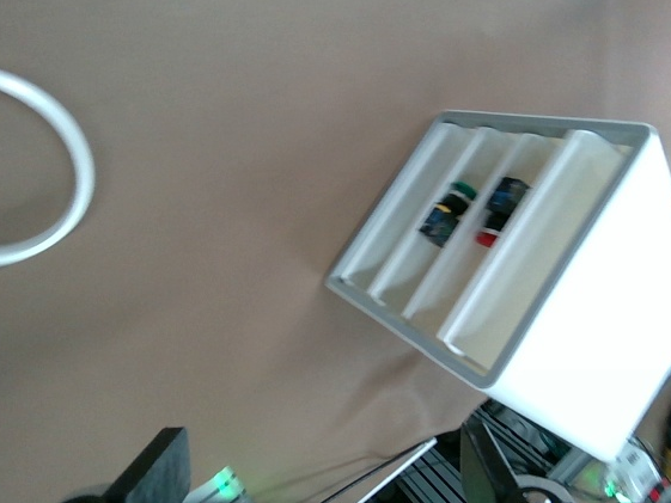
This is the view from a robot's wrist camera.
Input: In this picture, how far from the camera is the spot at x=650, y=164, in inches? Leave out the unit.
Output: 15.7
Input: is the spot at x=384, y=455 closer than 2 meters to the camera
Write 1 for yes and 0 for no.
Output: 1
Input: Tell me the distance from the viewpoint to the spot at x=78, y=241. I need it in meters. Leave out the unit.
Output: 0.458
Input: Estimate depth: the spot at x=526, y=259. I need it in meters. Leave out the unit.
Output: 0.435
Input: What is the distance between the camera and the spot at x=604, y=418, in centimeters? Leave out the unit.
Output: 50.9
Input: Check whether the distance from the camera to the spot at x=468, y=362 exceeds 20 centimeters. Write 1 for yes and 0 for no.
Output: 1
